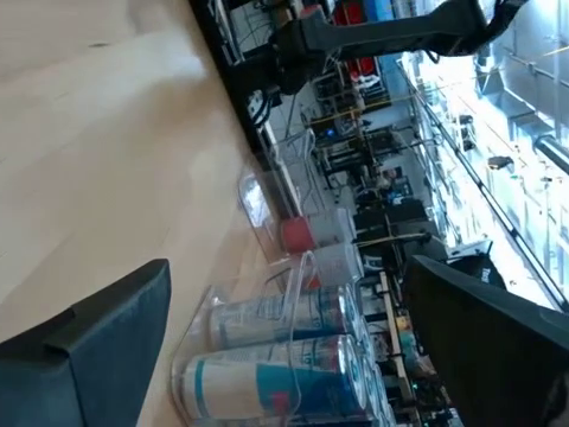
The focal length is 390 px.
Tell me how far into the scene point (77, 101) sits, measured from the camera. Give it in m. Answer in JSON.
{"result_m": 0.269}
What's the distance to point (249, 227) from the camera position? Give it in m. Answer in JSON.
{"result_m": 0.557}
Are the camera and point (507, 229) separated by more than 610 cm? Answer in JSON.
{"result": false}
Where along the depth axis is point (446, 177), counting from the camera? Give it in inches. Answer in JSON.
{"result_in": 171.4}
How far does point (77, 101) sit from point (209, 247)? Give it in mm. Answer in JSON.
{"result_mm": 203}
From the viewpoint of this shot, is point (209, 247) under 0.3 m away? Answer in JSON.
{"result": false}
